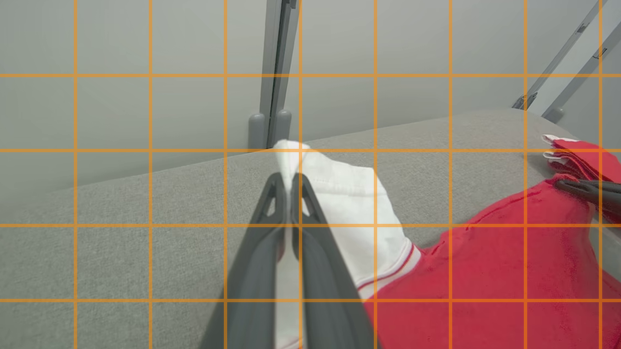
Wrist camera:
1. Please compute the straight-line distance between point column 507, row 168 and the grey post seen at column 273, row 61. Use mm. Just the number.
460
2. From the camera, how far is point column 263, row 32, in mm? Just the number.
501
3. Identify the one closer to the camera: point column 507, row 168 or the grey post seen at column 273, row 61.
point column 507, row 168
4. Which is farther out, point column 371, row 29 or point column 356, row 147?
point column 371, row 29
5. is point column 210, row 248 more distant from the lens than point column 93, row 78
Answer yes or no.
No
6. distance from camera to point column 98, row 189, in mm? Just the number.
289
